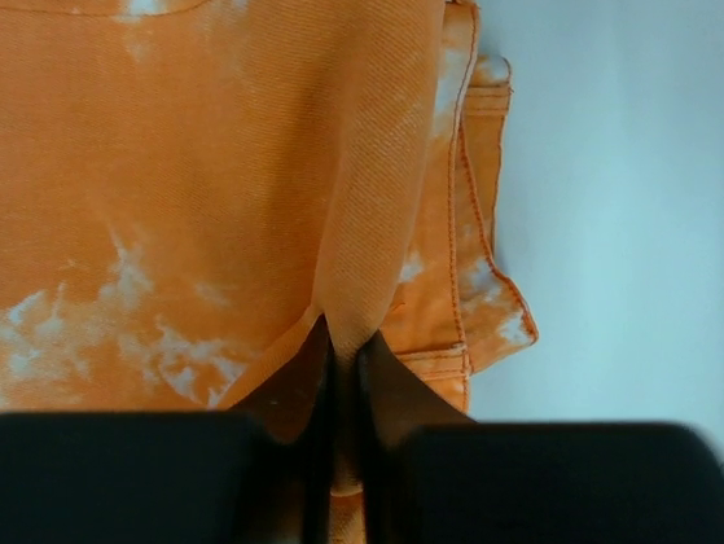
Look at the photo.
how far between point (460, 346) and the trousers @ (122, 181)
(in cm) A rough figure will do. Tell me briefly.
The trousers @ (122, 181) lies at a distance from point (460, 346) of about 16cm.
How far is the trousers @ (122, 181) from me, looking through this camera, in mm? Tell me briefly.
In camera coordinates, the trousers @ (122, 181) has a depth of 194mm.
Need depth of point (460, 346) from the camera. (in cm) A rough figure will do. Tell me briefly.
The camera sees point (460, 346) at a depth of 24cm.
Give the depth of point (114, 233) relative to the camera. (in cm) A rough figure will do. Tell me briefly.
Measured from the camera, point (114, 233) is 20cm away.
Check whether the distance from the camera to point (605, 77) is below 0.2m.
no
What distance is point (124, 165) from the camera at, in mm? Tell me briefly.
The camera is separated from point (124, 165) by 192mm.
